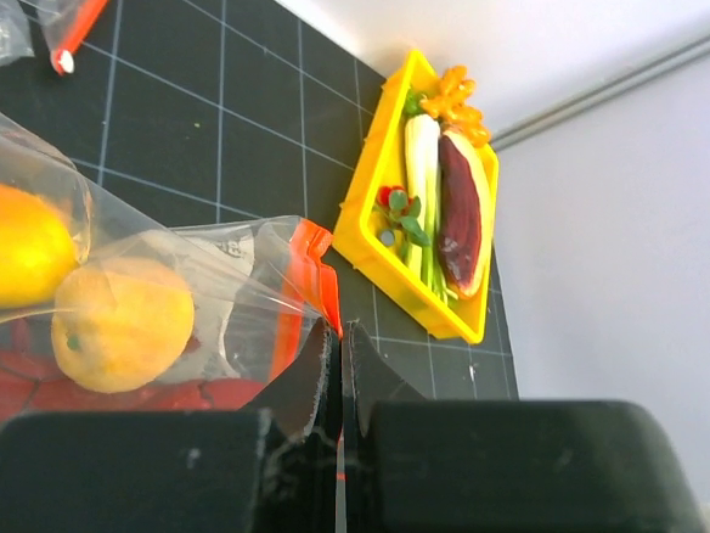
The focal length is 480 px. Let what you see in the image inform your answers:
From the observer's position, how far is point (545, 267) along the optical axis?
84.6 centimetres

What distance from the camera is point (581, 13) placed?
2.240 ft

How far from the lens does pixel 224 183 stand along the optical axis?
45.5 cm

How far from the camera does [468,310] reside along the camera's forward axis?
2.093 ft

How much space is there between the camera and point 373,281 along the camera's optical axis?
57.0 centimetres

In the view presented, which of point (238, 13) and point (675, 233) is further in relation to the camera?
point (675, 233)

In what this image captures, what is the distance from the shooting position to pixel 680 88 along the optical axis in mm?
754

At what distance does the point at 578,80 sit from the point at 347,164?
488mm

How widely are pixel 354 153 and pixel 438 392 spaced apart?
328 millimetres

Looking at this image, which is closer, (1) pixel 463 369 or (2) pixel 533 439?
(2) pixel 533 439

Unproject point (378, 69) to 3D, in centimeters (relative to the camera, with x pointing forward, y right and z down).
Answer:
(72.7, 3.6, -29.7)

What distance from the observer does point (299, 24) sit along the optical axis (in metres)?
0.613

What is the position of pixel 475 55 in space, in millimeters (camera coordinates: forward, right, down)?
(745, 188, -327)

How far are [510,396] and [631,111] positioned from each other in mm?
513

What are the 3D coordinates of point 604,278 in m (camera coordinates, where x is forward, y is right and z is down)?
(0.775, 0.407, 0.019)

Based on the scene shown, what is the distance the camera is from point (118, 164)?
381mm

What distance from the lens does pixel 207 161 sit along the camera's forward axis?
447mm

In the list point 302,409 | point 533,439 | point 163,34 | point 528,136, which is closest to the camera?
point 533,439

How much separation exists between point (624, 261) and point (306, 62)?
0.571m

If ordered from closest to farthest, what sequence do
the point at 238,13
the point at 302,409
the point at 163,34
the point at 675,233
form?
the point at 302,409 → the point at 163,34 → the point at 238,13 → the point at 675,233

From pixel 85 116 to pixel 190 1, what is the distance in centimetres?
19.4

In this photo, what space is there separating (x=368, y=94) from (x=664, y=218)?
0.490m
